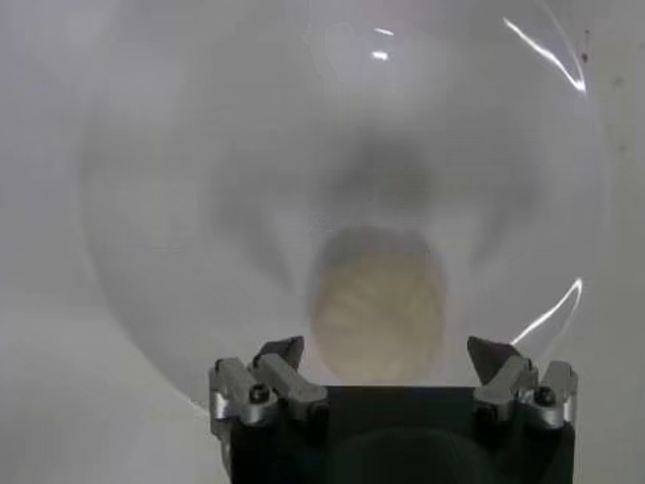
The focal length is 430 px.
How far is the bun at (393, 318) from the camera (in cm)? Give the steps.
Real size ~ 8.4 cm
Edge pixels: (313, 318), (442, 318)
Apparent size = 442 - 313 = 129 px
Distance = focal length * real size / apparent size = 430 * 8.4 / 129 = 28.0 cm
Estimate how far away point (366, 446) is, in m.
0.13
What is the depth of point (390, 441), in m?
0.13
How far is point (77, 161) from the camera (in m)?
0.25
